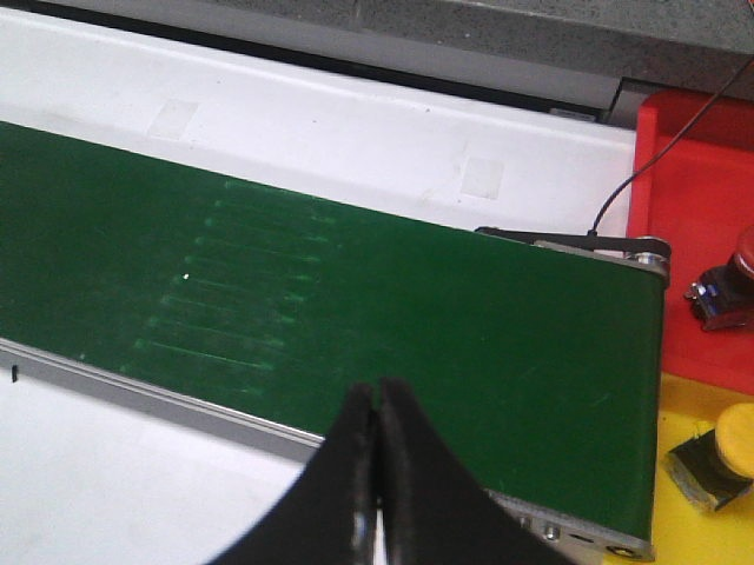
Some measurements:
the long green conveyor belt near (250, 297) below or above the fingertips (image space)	Above.
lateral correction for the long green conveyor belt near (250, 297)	Left.
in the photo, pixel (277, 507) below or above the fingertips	Below.
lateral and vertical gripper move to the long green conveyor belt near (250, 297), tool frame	Left 7 cm, down 6 cm.
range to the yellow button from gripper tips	24 cm.
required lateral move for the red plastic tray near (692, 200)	Right.
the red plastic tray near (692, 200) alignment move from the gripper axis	Right 24 cm, down 4 cm.
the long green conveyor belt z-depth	34 cm.
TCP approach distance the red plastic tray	33 cm.
